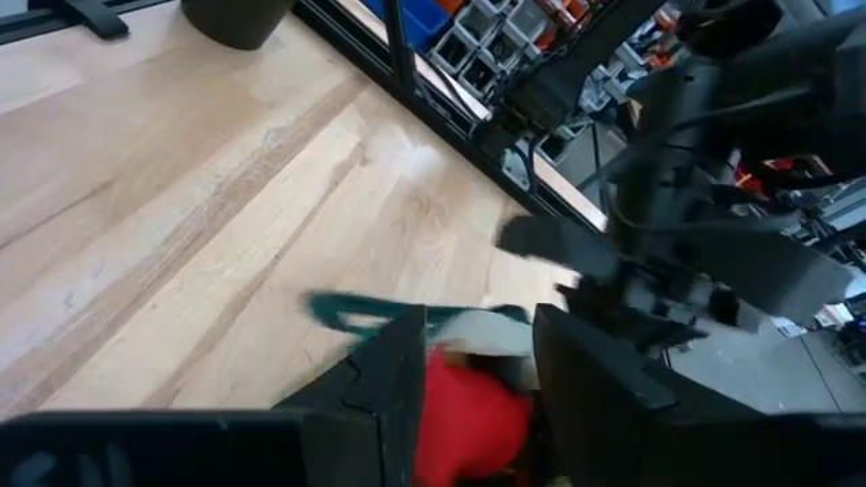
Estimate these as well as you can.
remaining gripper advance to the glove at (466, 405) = 6.7 cm
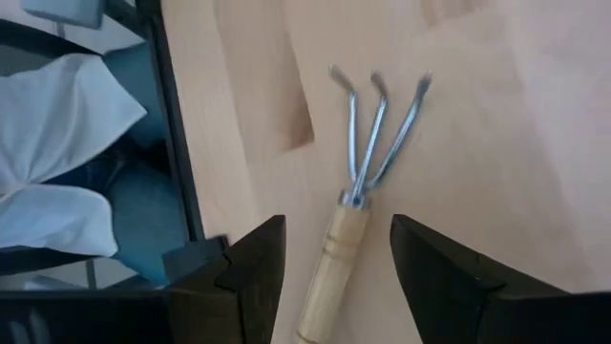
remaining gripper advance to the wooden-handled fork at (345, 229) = 3.5 cm
